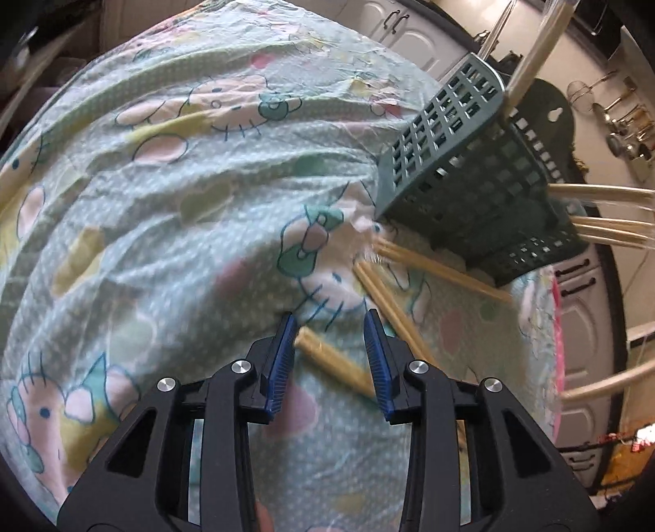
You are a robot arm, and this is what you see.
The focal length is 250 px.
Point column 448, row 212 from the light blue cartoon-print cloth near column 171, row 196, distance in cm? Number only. 16.6
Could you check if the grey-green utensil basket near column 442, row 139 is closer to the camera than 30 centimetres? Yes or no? yes
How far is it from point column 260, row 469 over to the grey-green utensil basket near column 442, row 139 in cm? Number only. 19.3
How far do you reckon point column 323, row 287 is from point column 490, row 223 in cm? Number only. 12.9
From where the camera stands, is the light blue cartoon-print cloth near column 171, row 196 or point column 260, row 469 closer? point column 260, row 469
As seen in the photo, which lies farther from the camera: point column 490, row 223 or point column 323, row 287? point column 490, row 223
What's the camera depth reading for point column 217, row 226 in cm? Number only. 11.3
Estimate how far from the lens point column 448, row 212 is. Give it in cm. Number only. 15.5
